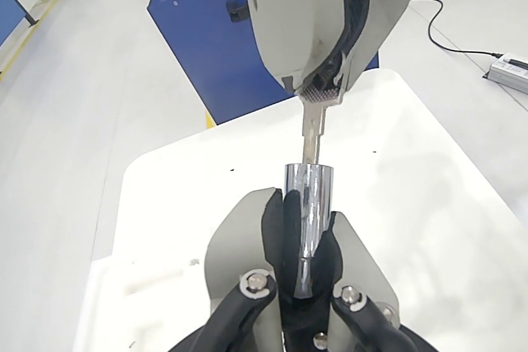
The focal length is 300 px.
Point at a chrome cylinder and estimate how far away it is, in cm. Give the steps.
Location: (311, 180)
Edge pixels: (303, 297), (309, 164)
Span in pixels = √((309 − 303)² + (297 − 164)²) = 133 px
Actual span ≈ 5.0 cm
Distance = focal length × actual span ÷ span in pixels = 300 × 5.0 ÷ 133 = 11.3 cm
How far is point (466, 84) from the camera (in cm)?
139.3
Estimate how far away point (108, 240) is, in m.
1.373
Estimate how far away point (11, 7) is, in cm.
343.5
